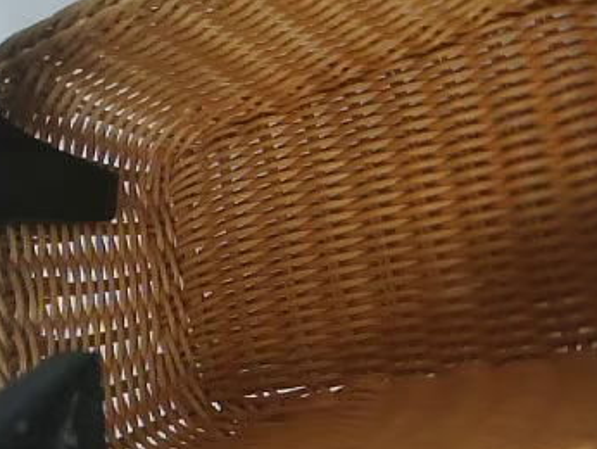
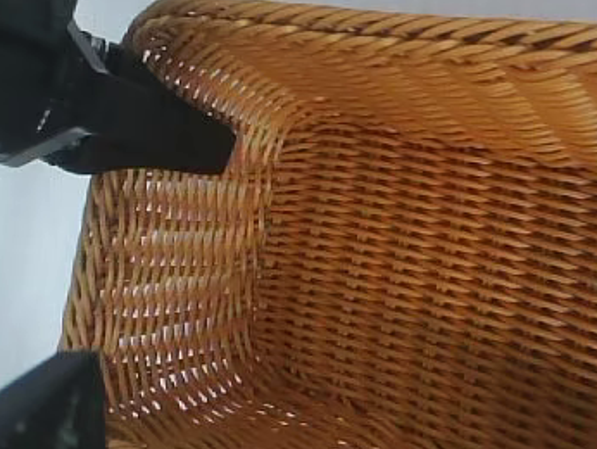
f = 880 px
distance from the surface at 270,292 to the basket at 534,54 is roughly 0.19 metres
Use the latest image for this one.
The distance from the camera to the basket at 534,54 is 0.25 metres.
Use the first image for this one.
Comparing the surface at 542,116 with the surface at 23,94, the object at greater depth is the surface at 23,94.
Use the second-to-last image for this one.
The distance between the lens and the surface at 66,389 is 0.11 metres.
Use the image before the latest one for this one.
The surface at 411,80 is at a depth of 0.35 metres.
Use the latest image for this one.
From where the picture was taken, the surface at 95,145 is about 0.33 metres away.
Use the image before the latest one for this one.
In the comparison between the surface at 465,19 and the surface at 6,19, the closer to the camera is the surface at 465,19.
